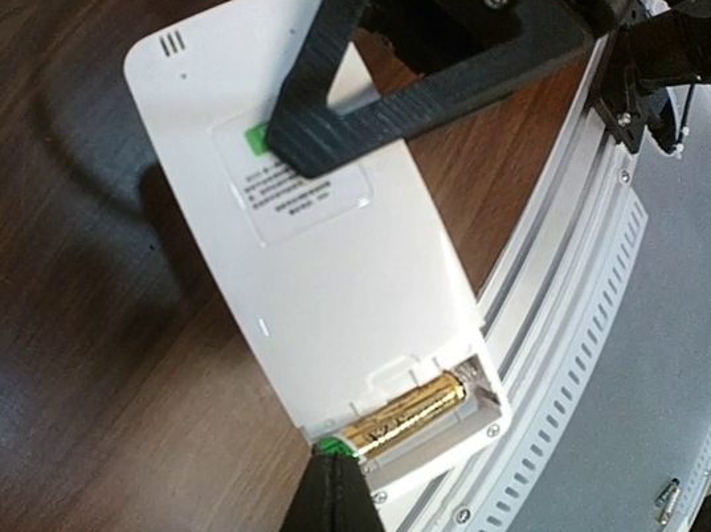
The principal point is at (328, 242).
**Taking the camera as the origin, where is the gold battery? Express it as x, y, z in centimetres along x right, y down, z forward.**
2.0, 4.4, 10.6

**Relative to the gripper's fingertips, what are the x, y and z of the label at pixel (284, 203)? Camera axes x right, y down, z forward; units centimetres.**
-1.1, -6.2, 0.6

